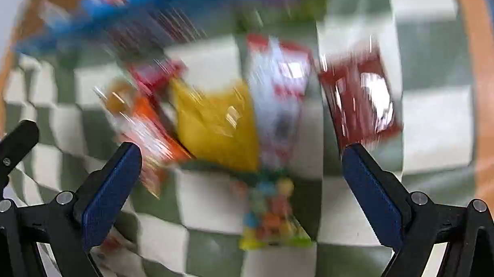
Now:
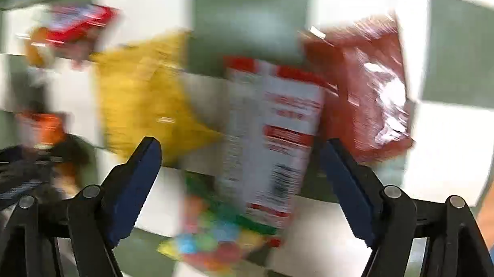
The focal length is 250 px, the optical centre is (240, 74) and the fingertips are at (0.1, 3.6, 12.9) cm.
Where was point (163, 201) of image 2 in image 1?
[232, 206]
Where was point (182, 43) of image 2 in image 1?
[237, 86]
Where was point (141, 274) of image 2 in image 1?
[215, 276]
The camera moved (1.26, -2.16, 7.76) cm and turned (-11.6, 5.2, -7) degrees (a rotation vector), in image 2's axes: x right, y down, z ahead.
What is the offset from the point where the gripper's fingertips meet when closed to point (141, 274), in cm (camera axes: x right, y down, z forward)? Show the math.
In image 1: (215, 276)
Lens distortion: too large to triangulate
Depth by eye ≈ 18.2 cm
Right of the camera ≈ -10.5 cm
Down from the camera ≈ 21.0 cm
From the fingertips = (right, down, depth) - fingertips = (-10.5, 21.0, 18.2) - (0.1, 3.6, 12.9) = (-10.6, 17.4, 5.3) cm
Between the fingers? no
